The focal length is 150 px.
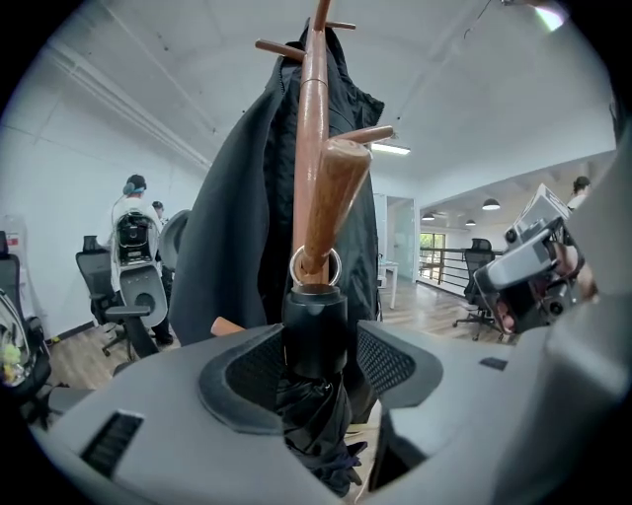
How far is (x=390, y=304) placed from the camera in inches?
92.46

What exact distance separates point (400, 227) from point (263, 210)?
4.72m

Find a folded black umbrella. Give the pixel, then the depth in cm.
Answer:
[316, 330], 9.4 cm

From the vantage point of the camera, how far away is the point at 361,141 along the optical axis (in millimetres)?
133

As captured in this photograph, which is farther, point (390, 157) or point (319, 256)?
point (390, 157)

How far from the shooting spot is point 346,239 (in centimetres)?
14.7

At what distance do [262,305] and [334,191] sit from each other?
153 mm

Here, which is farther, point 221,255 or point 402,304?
point 402,304

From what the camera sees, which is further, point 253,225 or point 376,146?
point 376,146

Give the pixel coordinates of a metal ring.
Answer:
[313,265]

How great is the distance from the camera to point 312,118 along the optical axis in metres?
0.13

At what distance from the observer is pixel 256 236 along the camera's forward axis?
0.535 feet

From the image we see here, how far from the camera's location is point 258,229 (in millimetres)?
163

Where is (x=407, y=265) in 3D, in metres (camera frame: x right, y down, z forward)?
(2.599, 0.411, 3.916)

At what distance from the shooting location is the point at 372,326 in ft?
0.31

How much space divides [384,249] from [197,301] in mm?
3938

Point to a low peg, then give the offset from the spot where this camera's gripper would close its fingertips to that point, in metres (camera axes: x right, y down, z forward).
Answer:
(332, 192), offset (-0.001, -0.080, -0.046)

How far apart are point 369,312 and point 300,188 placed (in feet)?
0.46

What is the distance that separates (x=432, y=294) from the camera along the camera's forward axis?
275.9 cm

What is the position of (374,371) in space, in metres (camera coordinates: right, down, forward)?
(0.038, 0.080, 0.079)
